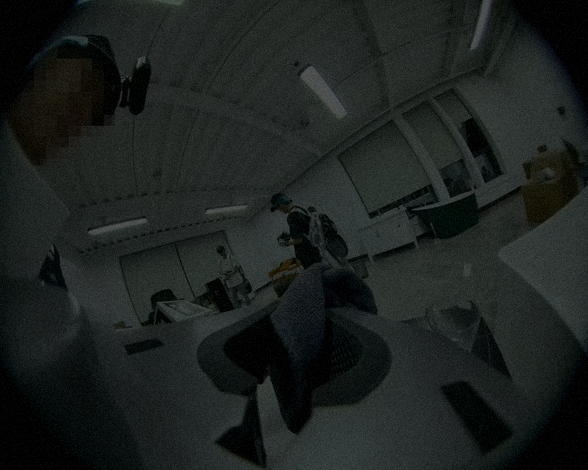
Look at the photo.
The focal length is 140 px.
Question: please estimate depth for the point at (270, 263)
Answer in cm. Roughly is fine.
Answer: 514

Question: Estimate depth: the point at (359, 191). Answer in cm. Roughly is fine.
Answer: 302

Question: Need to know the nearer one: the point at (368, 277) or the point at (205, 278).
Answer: point at (368, 277)

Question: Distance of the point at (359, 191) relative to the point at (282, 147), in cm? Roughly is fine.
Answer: 198

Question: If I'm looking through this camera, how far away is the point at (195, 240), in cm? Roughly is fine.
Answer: 382

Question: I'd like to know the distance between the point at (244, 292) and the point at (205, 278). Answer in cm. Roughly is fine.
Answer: 185

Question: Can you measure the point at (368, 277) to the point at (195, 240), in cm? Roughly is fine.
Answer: 472

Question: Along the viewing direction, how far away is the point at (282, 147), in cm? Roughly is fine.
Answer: 254

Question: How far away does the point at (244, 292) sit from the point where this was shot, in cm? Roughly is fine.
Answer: 288

